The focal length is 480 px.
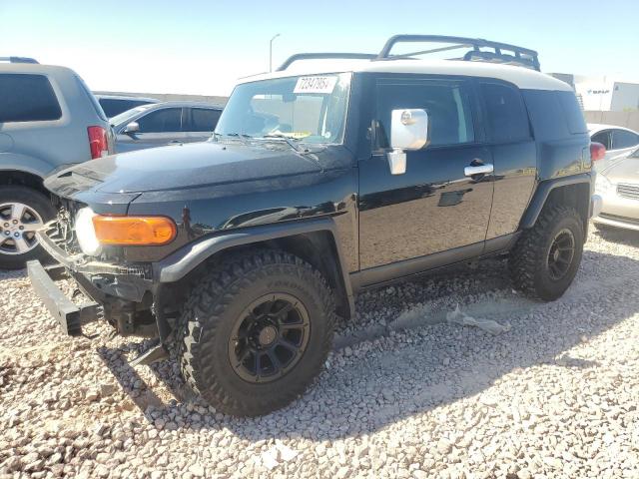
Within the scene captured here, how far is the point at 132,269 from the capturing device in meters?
2.33

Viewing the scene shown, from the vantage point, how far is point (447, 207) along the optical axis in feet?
11.0

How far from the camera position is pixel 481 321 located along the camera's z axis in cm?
377

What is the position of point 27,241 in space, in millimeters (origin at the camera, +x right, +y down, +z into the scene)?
(-2884, 25, 4770)

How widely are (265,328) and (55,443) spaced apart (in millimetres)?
1153

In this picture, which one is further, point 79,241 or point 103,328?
point 103,328

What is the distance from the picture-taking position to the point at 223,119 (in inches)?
149

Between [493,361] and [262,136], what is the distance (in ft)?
7.25

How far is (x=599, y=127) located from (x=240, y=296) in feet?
28.1

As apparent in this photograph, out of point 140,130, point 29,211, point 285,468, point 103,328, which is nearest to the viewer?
point 285,468

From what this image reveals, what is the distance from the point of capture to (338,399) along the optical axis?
9.37 feet

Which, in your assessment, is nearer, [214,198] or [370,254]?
[214,198]

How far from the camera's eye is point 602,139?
862 cm

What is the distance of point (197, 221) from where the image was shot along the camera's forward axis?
232 centimetres

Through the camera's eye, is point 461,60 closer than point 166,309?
No

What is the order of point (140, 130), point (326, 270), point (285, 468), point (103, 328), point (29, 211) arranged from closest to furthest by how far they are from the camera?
point (285, 468) < point (326, 270) < point (103, 328) < point (29, 211) < point (140, 130)

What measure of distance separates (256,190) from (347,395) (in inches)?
53.5

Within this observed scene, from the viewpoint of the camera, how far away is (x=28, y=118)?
4781 mm

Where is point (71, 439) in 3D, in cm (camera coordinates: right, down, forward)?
(-124, 100, 241)

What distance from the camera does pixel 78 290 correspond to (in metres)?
3.23

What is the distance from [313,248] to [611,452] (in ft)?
6.05

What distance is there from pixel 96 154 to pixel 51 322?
2.01 meters

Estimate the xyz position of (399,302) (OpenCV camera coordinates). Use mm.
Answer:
(695, 548, 4176)
